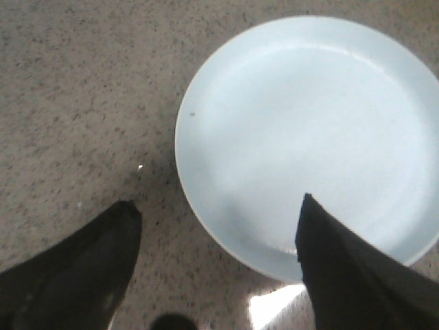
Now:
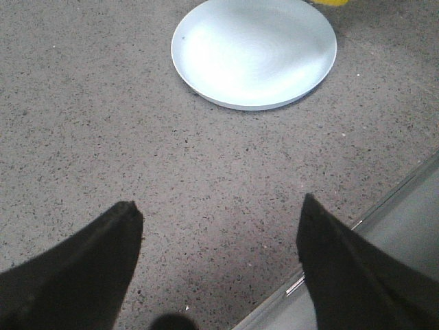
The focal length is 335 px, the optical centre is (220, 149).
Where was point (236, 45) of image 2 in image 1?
[284, 129]
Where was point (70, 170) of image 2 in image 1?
out of view
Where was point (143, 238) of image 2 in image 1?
out of view
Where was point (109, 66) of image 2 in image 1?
[65, 168]
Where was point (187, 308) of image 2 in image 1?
out of view
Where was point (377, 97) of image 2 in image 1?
out of view
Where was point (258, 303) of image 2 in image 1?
out of view
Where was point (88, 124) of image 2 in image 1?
hidden
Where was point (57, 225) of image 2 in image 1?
out of view
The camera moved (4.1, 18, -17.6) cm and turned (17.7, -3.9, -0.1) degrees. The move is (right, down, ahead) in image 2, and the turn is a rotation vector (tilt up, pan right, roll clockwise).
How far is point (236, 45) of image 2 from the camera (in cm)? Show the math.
In image 1: (284, 129)
Lens distortion: small
With the camera's turn undone = (284, 129) rotated by (-17.7, 3.9, 0.1) degrees = (310, 235)
Disparity in y = 235 - 45 = 190 px
Pixels from centre = 235 - 149 = 86 px
Depth = (focal length × move down - pixels from centre × move ahead) / disparity = (335 × 18 - 86 × (-17.6)) / 190 = (6030 - (-1513.6)) / 190 = 7543.6 / 190 = 39.7 cm
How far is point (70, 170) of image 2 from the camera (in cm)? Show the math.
In image 1: out of view, so can't triangulate
Depth by eye ≈ 32.6 cm
